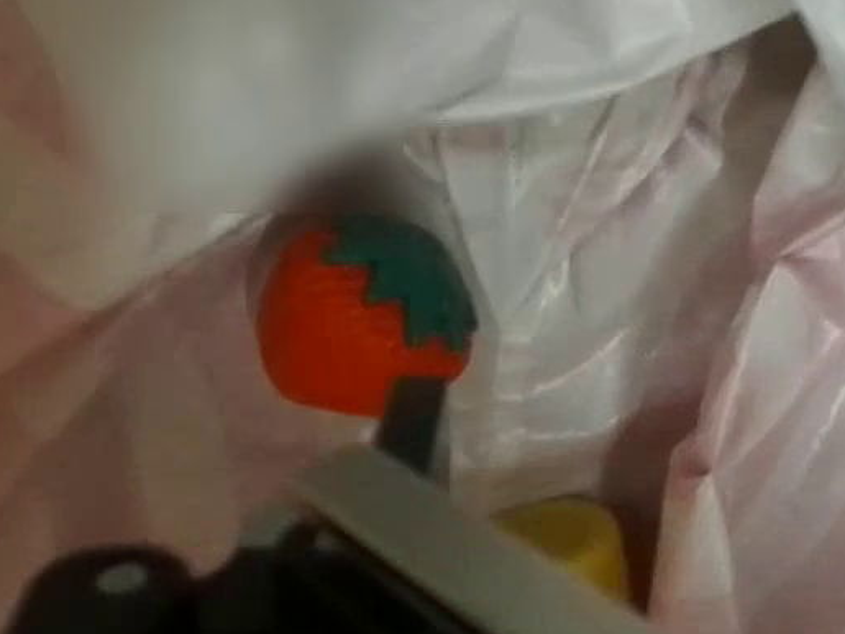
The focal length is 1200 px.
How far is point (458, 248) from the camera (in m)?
0.271
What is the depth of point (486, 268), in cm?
27.5
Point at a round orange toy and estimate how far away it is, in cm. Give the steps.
Pixel: (363, 312)
Edge pixels: (264, 294), (471, 336)
Span in pixels = √((471 − 264)² + (336 − 294)²) = 211 px
Physical span ≈ 4.4 cm
Depth = focal length × physical span ÷ span in pixels = 1200 × 4.4 ÷ 211 = 25.0 cm
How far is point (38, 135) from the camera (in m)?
0.252
